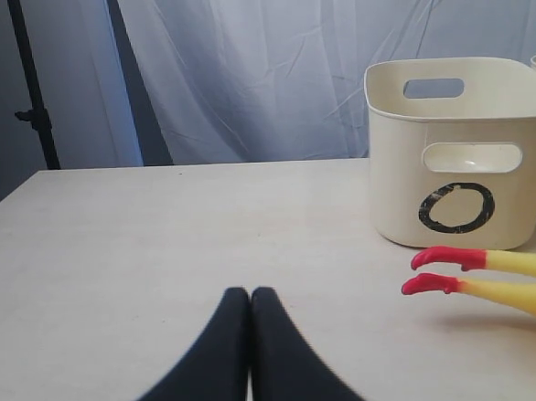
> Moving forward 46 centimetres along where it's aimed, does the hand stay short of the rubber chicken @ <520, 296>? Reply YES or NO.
NO.
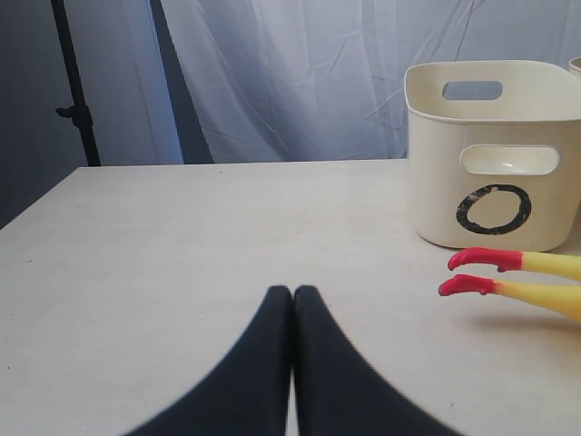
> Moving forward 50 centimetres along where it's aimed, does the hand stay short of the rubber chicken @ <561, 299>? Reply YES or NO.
NO.
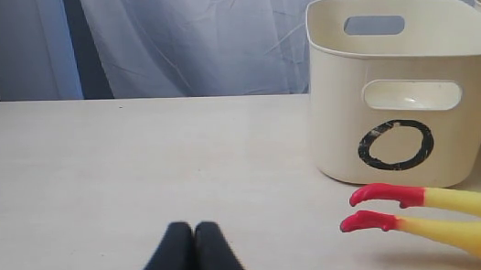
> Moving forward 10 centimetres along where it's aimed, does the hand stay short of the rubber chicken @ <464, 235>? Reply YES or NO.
YES.
